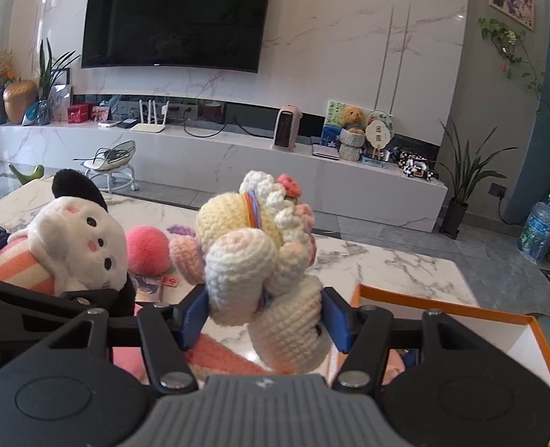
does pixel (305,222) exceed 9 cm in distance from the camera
Yes
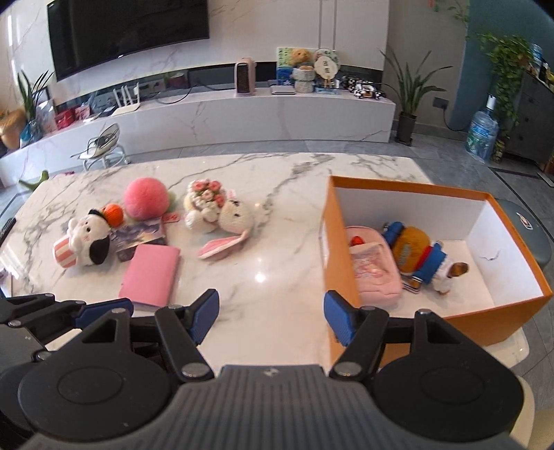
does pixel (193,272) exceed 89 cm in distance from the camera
No
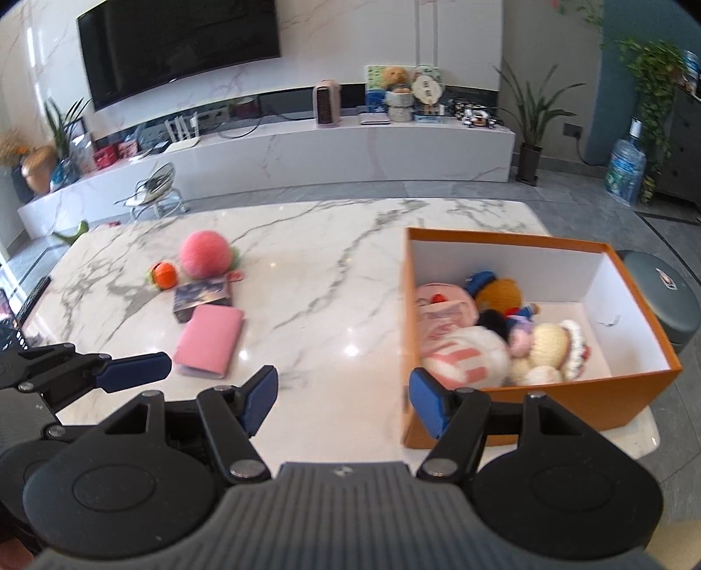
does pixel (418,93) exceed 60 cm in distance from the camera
Yes
